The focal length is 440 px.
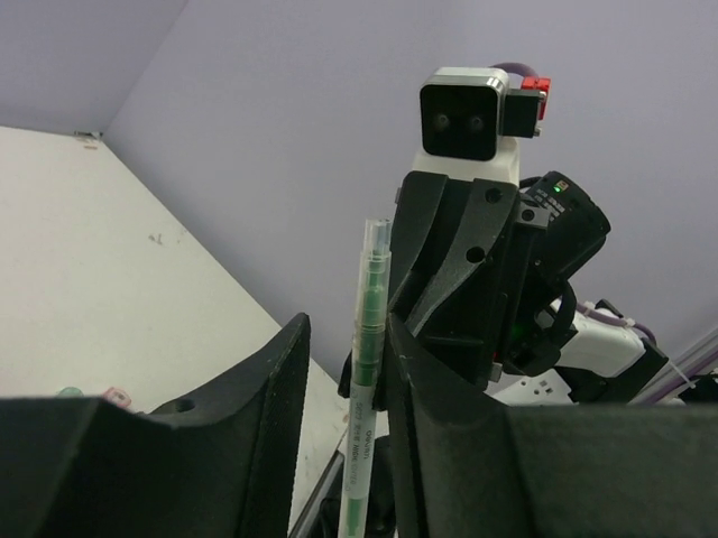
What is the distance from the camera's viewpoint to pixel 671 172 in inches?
25.53

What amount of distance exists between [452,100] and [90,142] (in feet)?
2.656

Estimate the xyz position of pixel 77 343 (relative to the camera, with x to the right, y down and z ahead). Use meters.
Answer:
(-0.315, 0.078, 0.472)

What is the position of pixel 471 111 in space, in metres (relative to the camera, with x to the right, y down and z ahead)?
(0.053, -0.080, 0.217)

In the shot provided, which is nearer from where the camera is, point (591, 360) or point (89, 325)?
point (591, 360)

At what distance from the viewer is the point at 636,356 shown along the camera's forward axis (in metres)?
0.458

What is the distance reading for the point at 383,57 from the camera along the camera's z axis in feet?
2.366

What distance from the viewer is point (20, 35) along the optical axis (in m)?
0.610

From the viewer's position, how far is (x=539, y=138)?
684 mm

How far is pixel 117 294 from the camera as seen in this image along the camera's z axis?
56.8 cm

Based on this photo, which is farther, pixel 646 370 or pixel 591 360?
pixel 646 370

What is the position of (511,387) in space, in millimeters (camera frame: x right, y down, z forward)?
(179, 142, 538)

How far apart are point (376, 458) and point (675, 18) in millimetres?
725

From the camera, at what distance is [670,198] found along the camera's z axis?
65.5 centimetres

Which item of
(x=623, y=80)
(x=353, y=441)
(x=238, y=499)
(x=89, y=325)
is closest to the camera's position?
(x=238, y=499)

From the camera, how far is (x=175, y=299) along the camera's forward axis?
64.4 cm

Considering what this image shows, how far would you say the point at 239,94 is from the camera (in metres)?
0.789

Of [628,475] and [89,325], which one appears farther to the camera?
[89,325]

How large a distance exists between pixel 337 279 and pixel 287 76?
0.369m

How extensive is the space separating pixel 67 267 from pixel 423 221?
1.710 ft

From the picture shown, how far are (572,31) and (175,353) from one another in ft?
2.399

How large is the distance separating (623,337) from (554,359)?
6.71 inches

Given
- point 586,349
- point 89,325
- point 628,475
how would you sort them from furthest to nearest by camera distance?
point 89,325, point 586,349, point 628,475
